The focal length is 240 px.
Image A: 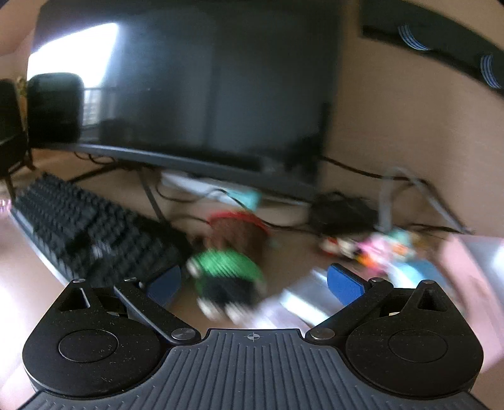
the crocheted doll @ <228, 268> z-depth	0.219 m
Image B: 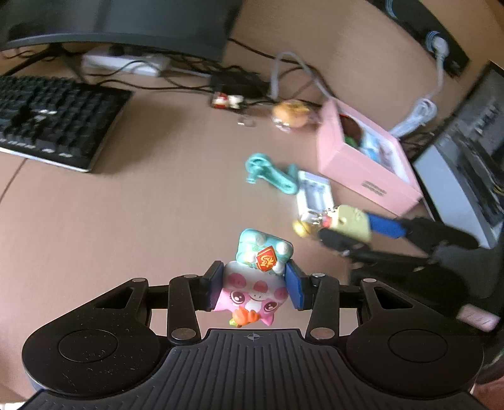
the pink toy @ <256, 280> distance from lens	0.132 m
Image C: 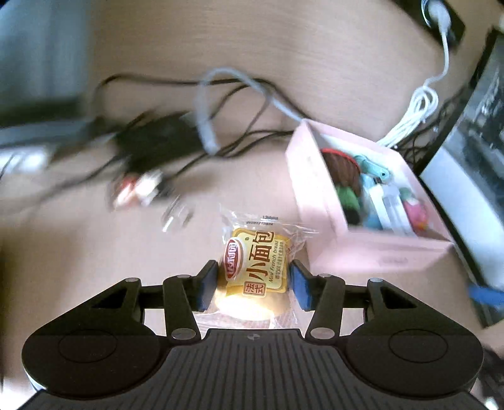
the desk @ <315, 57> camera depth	0.271 m
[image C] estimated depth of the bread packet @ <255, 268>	0.132 m
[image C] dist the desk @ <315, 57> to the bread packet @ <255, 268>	0.294 m
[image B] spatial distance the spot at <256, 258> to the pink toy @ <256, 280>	0.013 m
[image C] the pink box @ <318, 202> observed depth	0.235 m
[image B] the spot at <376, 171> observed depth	0.341 m
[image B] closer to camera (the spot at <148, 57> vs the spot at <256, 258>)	The spot at <256, 258>
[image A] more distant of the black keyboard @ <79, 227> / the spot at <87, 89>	The spot at <87, 89>
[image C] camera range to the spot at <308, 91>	0.313 m
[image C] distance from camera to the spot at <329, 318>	0.069 m
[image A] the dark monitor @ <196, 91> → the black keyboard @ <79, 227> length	0.228 m
